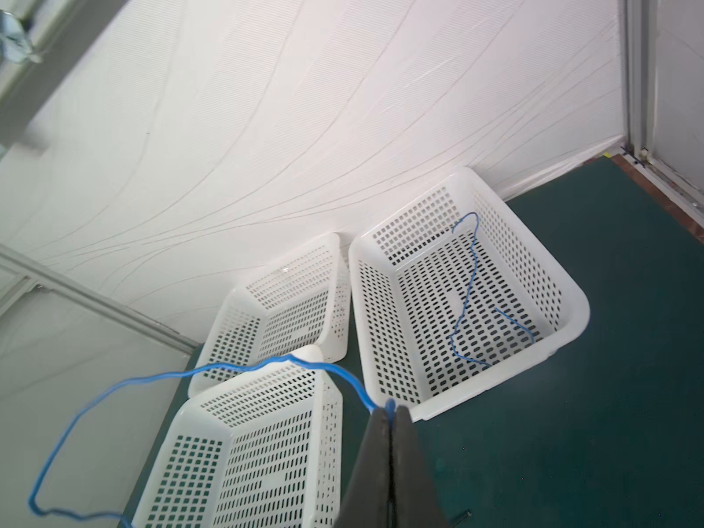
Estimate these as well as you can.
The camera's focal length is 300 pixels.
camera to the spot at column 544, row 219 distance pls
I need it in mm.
463 mm.
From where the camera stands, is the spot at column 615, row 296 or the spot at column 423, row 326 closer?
The spot at column 615, row 296.
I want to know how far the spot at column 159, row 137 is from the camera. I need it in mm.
530 mm.
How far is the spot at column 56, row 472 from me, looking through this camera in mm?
698 mm.
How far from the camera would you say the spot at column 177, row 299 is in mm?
844 mm.
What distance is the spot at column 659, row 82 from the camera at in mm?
367 mm.
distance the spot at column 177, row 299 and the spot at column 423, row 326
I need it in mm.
669 mm.
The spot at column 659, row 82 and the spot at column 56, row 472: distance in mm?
1261 mm.
